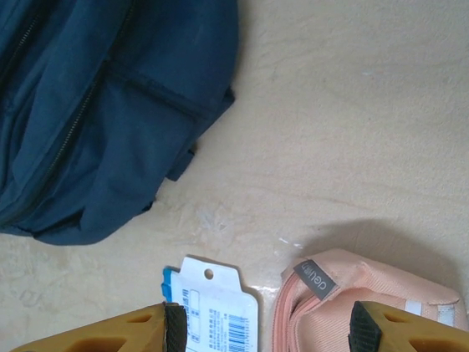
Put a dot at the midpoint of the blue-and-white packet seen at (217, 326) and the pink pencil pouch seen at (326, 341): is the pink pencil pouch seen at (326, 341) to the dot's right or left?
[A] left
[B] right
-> B
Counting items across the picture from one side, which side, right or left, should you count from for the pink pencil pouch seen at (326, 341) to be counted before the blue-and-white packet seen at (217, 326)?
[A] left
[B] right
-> B
